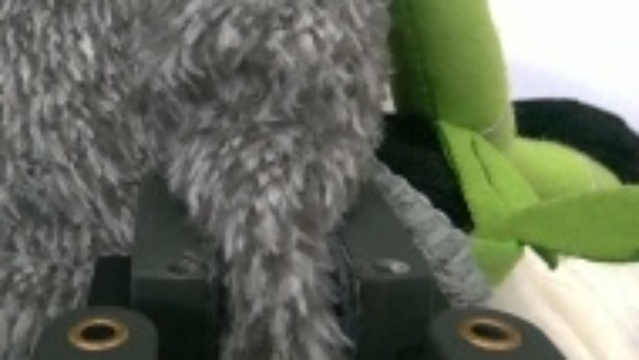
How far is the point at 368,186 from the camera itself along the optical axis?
9.7 centimetres

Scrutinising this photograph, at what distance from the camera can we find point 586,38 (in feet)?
0.892

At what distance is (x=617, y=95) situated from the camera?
0.847 feet

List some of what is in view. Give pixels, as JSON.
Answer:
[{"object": "green felt leaf", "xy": [489, 193]}]

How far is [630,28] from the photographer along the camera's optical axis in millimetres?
270

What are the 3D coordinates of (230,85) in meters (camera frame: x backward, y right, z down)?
(-0.089, -0.011, -0.011)

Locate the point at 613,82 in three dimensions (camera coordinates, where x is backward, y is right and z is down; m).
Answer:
(-0.261, 0.095, -0.032)

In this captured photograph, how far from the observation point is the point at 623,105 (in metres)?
0.256

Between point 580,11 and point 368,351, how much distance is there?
23.0cm

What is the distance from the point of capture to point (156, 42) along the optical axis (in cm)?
9.2

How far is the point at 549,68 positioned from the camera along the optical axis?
0.268 m

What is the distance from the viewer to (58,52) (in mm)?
97
